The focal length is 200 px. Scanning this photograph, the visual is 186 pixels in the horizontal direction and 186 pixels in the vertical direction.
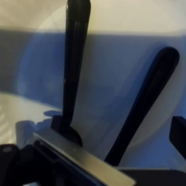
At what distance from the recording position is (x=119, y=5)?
140mm

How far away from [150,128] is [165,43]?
7.8 centimetres

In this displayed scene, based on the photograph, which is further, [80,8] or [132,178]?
[80,8]

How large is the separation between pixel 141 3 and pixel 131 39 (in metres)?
0.024

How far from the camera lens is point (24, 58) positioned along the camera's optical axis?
0.138 m

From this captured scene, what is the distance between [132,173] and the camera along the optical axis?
0.292ft

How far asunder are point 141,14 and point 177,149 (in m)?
0.102

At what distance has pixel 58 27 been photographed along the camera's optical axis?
0.136 meters

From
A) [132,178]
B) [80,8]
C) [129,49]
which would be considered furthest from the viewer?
[129,49]

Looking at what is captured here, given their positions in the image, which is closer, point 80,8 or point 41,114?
point 80,8

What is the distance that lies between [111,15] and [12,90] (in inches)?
3.45

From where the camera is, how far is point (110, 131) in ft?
0.598

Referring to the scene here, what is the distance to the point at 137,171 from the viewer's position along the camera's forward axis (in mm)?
94

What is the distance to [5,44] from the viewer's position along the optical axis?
0.127 m

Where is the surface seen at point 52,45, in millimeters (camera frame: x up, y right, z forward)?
(33, -29, 141)

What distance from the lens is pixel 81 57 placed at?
0.141 metres

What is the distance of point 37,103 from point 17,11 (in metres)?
0.067

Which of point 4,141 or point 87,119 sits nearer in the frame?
point 4,141

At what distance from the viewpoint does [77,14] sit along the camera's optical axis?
130 millimetres

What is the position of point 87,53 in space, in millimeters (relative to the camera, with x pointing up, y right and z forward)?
(29, -4, 149)

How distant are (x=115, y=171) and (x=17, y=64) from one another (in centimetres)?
9.7

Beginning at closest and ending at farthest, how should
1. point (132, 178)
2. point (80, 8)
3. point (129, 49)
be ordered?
point (132, 178)
point (80, 8)
point (129, 49)

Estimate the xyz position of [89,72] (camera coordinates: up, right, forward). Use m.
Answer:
(0.016, -0.003, 0.156)
